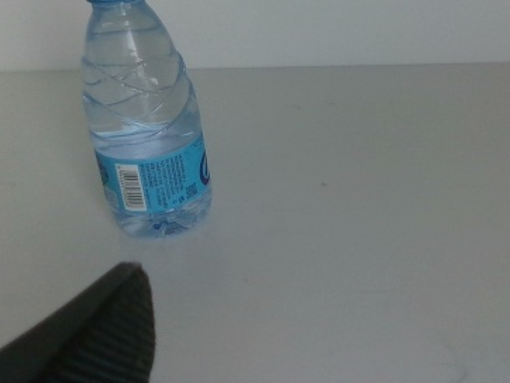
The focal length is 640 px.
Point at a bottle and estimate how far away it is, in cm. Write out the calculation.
Position in the image: (138, 97)
Edge pixels: (86, 111), (192, 86)
Size in the image = √((192 − 86)² + (111 − 86)²) = 109 px
True size ≈ 6.3 cm
Depth = focal length × true size / size in the image = 640 × 6.3 / 109 = 37.0 cm
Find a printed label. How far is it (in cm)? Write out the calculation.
Position in the image: (154, 185)
Edge pixels: (105, 186), (208, 170)
Size in the image = √((208 − 105)² + (186 − 170)²) = 104 px
True size ≈ 6.3 cm
Depth = focal length × true size / size in the image = 640 × 6.3 / 104 = 38.8 cm
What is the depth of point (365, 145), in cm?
50.4
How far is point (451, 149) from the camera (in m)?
0.491
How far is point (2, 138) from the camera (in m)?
0.543
